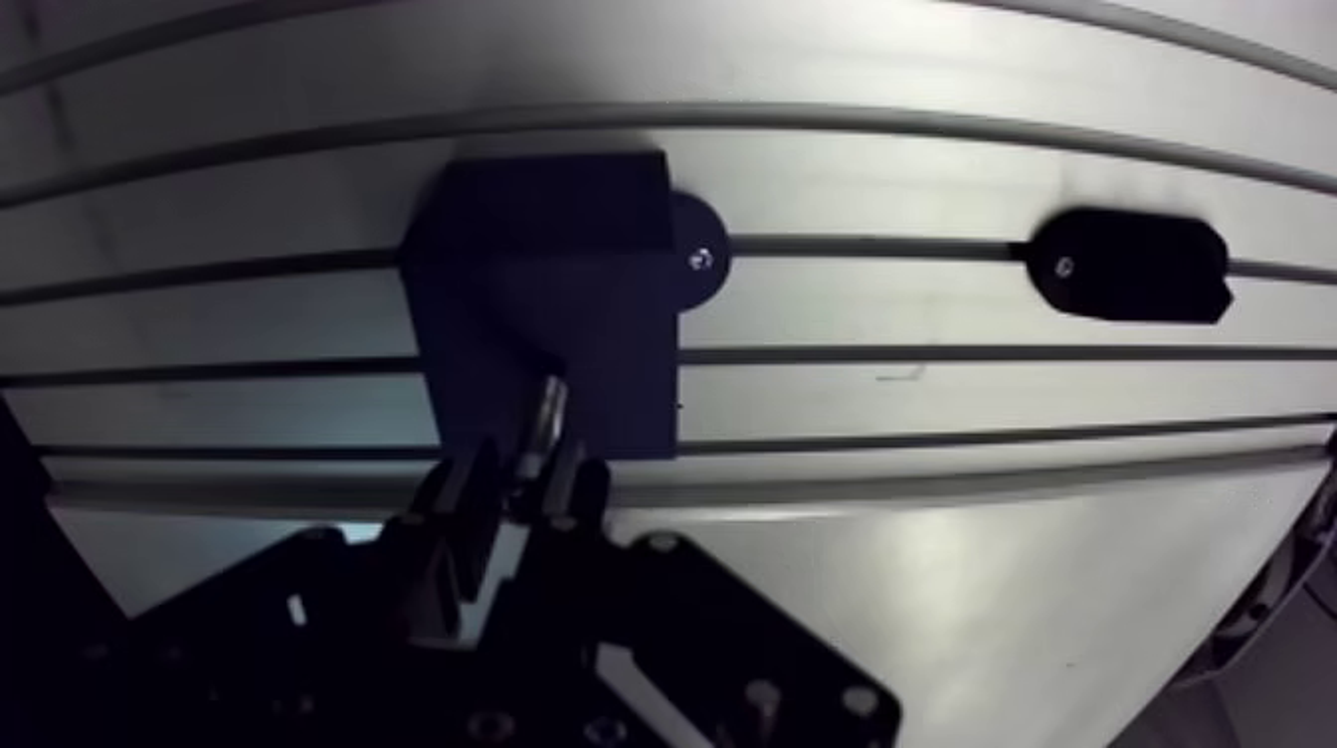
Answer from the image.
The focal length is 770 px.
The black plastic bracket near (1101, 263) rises 35mm from the tabletop.
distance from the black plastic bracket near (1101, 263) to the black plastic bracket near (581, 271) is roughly 201mm
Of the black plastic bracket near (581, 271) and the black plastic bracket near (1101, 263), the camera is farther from the black plastic bracket near (1101, 263).
